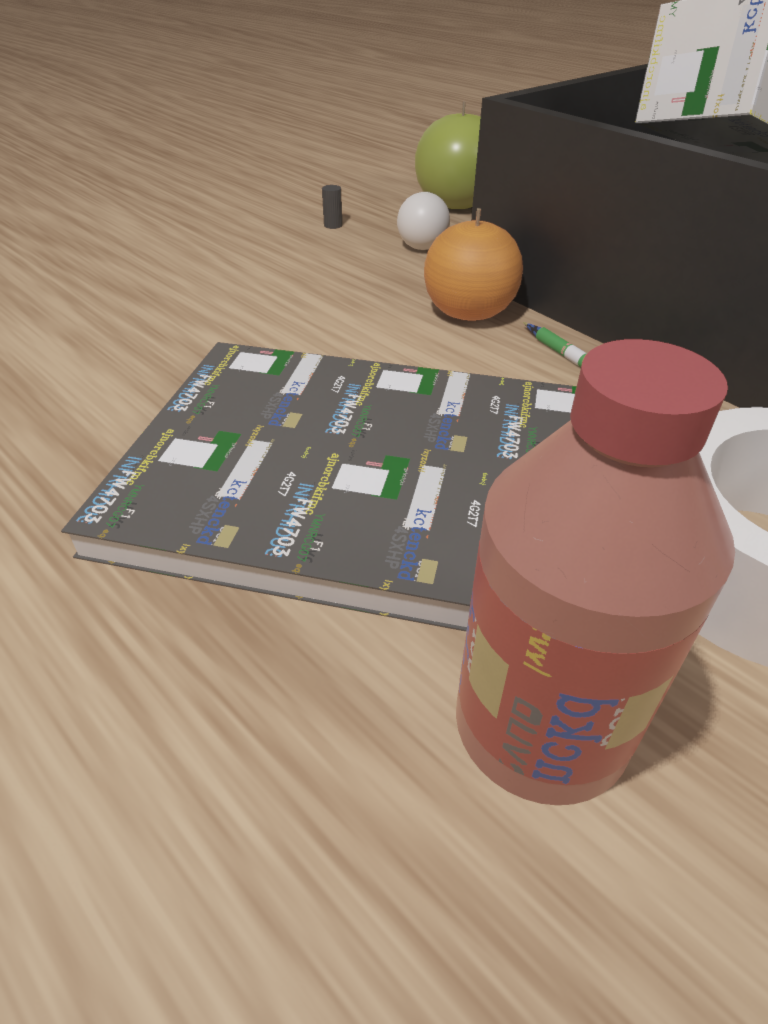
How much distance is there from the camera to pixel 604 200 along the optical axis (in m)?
0.394

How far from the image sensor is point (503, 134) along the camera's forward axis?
1.406 ft

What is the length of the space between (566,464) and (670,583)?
0.035 meters

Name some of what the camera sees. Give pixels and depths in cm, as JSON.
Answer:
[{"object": "cap", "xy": [332, 206], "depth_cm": 57.1}, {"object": "ball", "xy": [422, 219], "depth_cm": 51.9}]

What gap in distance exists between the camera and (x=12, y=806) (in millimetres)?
218

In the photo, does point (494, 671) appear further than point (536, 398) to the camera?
No

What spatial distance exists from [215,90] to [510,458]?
3.053ft

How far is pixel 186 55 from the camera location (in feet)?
3.847

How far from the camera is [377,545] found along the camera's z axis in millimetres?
281

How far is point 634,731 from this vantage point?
19.3 cm

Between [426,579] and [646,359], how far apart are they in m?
0.140

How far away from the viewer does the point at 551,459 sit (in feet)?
0.520

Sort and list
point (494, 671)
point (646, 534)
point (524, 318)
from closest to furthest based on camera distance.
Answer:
point (646, 534) < point (494, 671) < point (524, 318)

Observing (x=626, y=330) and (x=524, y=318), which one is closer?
(x=626, y=330)

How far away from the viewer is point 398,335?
1.464ft

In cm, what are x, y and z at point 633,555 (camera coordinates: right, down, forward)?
(5.5, 1.0, 14.8)

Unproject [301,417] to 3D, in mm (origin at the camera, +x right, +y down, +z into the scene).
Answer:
(-43, -49, 348)

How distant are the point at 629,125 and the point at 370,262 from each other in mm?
229
